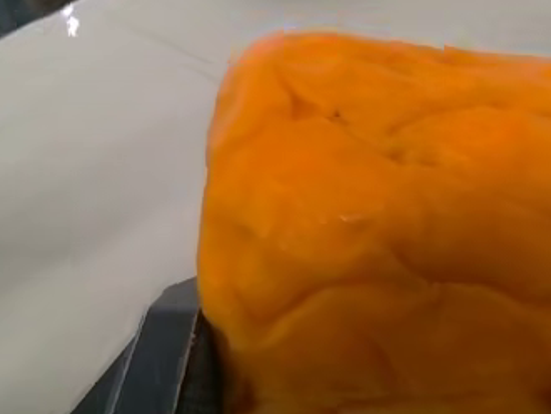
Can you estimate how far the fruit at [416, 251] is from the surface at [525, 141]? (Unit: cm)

1.6 cm

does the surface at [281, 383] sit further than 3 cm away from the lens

yes

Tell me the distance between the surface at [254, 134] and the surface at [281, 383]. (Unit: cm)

2.7 cm

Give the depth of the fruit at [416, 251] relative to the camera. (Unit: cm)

6.4 cm

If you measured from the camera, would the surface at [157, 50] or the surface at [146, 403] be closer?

the surface at [146, 403]

